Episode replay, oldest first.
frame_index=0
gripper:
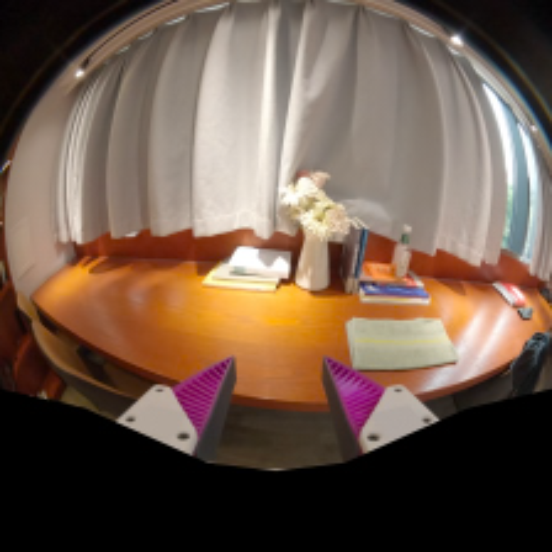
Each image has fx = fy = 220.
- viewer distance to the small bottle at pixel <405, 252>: 67.2 centimeters
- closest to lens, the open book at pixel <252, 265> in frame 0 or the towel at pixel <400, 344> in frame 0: The towel
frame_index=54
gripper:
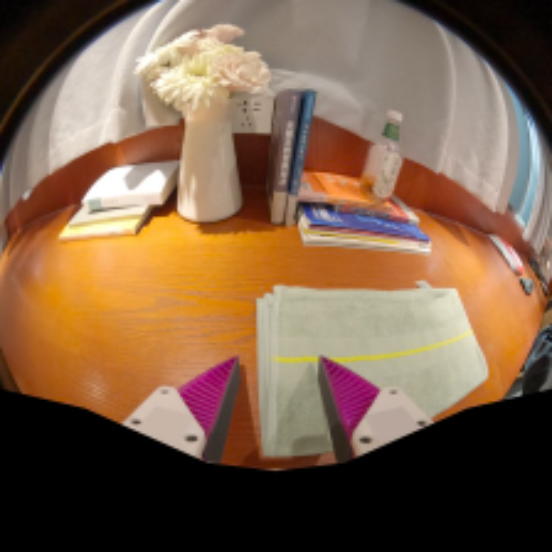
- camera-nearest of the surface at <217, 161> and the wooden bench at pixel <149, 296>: The wooden bench at pixel <149, 296>
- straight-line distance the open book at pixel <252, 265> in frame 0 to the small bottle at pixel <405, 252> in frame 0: 56.2 centimeters
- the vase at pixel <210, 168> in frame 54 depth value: 31.1 centimeters
